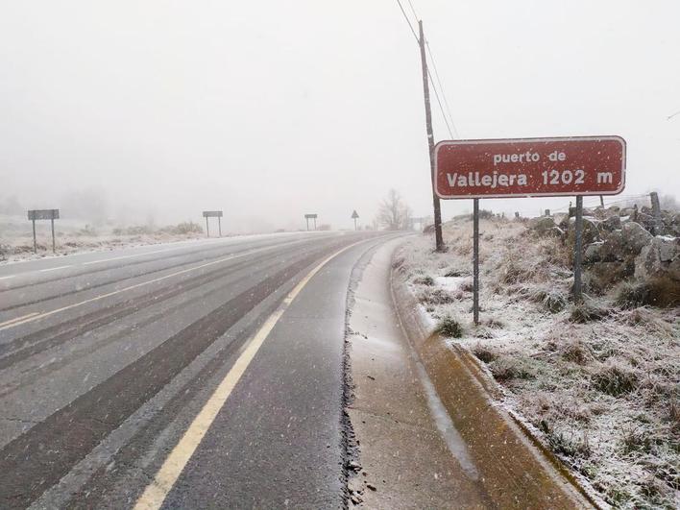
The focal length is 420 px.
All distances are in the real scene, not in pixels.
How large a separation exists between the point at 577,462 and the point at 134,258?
45.0 ft

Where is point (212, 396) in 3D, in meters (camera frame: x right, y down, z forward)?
(-1.06, 1.17, 3.45)

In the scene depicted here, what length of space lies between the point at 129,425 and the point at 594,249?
7.06m

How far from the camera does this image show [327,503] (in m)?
2.27

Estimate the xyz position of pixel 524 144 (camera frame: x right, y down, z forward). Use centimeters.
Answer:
(243, -145, 546)

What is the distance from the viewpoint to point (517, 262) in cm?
806

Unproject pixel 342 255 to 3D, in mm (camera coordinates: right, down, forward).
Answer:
(90, 36, 15641)

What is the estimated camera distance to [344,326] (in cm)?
600

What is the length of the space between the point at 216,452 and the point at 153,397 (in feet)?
3.48

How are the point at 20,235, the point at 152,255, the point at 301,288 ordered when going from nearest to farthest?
1. the point at 301,288
2. the point at 152,255
3. the point at 20,235

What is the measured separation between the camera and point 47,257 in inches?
554

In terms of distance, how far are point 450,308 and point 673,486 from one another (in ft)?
14.1

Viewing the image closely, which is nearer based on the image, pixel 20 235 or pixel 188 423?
pixel 188 423

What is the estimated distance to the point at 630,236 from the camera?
6.32 meters

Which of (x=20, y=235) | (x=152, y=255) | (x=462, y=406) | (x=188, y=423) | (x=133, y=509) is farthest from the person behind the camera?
(x=20, y=235)

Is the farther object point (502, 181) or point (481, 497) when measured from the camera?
point (502, 181)

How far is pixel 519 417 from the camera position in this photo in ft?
9.84

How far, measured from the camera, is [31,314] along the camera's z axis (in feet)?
19.8

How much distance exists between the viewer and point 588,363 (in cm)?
383

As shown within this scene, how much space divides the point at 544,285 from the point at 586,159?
79.5 inches

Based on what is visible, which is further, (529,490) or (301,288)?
(301,288)

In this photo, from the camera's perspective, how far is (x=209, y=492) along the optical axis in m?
2.29

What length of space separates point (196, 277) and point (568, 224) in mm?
8613
